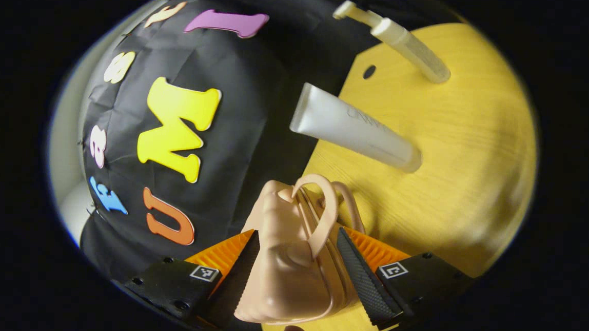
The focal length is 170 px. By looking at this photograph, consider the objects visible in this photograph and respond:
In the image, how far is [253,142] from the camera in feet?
1.448

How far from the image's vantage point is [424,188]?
0.161m

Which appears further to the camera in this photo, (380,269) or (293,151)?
(293,151)

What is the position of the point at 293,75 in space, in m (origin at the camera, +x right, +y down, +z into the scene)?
(-0.006, -0.289, 0.396)

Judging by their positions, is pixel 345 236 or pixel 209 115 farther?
pixel 209 115

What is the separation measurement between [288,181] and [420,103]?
1.371 feet

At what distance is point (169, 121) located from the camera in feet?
1.275

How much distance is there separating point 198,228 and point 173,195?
17.8 cm

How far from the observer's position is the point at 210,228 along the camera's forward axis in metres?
0.522

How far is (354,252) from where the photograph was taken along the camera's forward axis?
0.301ft

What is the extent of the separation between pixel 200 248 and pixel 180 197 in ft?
0.994

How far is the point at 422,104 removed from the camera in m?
0.196

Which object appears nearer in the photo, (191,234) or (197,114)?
(197,114)

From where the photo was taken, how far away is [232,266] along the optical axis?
2.95 inches

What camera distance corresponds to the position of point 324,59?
39.0cm

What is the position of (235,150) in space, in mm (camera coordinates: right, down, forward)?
(-169, -49, 444)

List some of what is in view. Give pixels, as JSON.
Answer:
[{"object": "steeply tilted table", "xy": [465, 161]}, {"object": "closed suitcase", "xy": [290, 268]}]

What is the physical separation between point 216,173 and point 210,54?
17.10 inches
